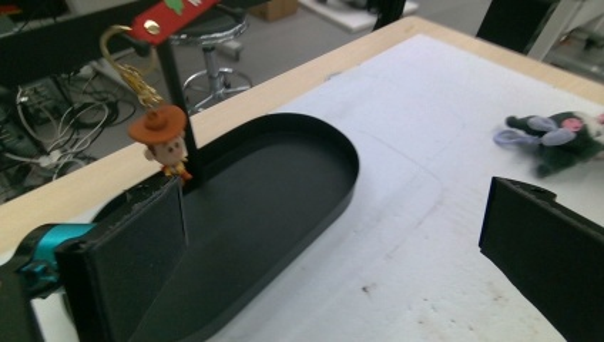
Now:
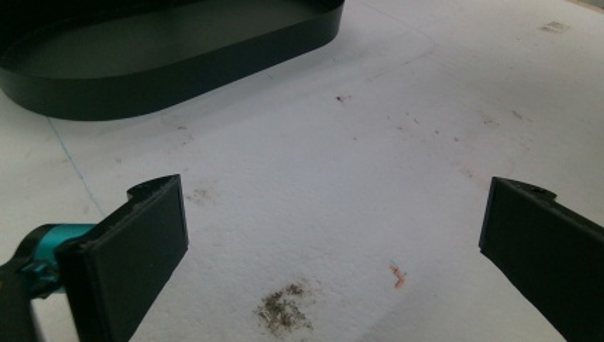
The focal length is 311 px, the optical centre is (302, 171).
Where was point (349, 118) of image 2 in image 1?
[376, 316]
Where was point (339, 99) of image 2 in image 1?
[365, 289]
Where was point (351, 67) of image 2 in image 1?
[371, 240]
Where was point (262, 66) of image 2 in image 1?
[295, 257]
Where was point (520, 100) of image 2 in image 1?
hidden
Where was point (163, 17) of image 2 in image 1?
[199, 197]
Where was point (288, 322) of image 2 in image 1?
out of view
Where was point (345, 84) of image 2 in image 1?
[368, 267]
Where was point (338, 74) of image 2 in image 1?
[360, 253]
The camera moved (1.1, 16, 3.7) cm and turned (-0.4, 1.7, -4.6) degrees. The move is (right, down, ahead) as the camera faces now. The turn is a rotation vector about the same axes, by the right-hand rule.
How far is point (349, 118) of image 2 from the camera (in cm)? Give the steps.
In image 1: (376, 316)
Lens distortion: small
With the camera's turn undone = (376, 316) rotated by (0.4, -1.7, 4.6) degrees = (354, 318)
Disparity in y = 318 - 118 = 200 px
Pixels from centre = 318 - 171 = 147 px
Depth = (focal length × move down - pixels from centre × move ahead) / disparity = (311 × 16 - 147 × 3.7) / 200 = (4976 - 543.9) / 200 = 4432.1 / 200 = 22.2 cm
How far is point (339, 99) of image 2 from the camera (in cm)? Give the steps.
In image 1: (365, 289)
Lens distortion: small
With the camera's turn undone = (365, 289) rotated by (0.4, -1.7, 4.6) degrees = (346, 290)
Disparity in y = 290 - 99 = 191 px
Pixels from centre = 290 - 171 = 119 px
Depth = (focal length × move down - pixels from centre × move ahead) / disparity = (311 × 16 - 119 × 3.7) / 191 = (4976 - 440.3) / 191 = 4535.7 / 191 = 23.7 cm
